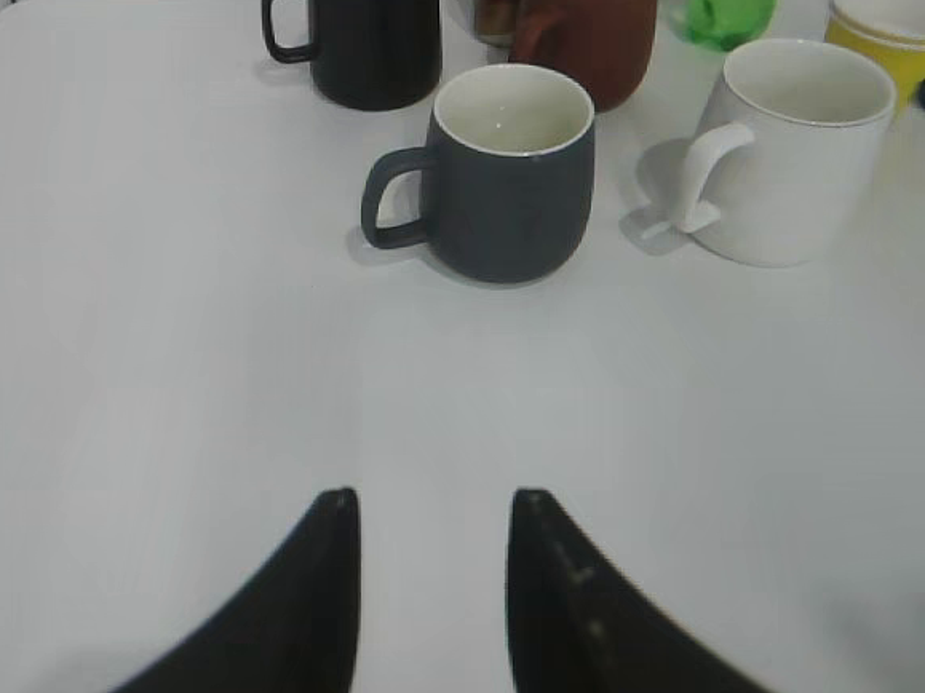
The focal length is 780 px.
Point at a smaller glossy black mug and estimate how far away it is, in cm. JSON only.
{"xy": [374, 42], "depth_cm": 48.7}
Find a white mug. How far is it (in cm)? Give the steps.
Pixel: (791, 147)
Endpoints: (737, 261), (831, 44)
Size in pixels = √((831 - 737)² + (261 - 44)²) = 236 px
Actual size ≈ 12.0 cm
Distance = focal length · actual size / size in pixels = 780 · 12.0 / 236 = 39.7 cm
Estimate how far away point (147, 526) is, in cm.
31.5
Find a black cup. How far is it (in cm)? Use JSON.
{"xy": [513, 171], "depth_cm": 35.4}
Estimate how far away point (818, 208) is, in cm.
38.8
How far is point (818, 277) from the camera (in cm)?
40.8
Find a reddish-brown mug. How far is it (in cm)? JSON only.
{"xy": [595, 35], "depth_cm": 47.4}
